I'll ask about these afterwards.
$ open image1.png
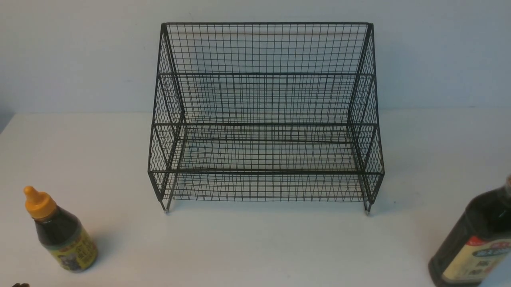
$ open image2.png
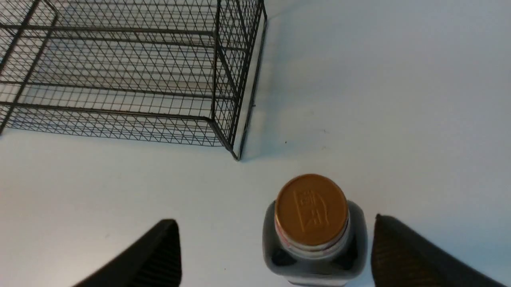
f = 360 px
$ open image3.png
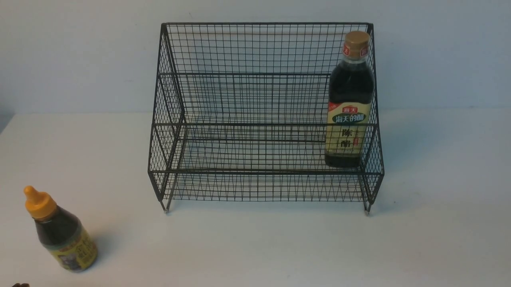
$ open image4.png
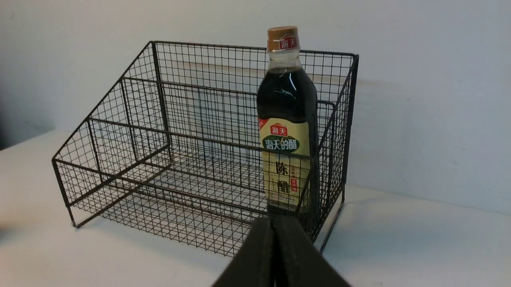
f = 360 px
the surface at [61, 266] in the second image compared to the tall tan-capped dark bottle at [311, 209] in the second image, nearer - the tall tan-capped dark bottle at [311, 209] in the second image
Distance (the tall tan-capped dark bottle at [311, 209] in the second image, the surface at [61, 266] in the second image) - 0.39 m
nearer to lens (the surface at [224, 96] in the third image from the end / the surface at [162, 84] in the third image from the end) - the surface at [224, 96] in the third image from the end
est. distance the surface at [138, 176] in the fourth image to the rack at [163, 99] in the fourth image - 0.17 m
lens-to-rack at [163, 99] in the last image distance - 0.74 m
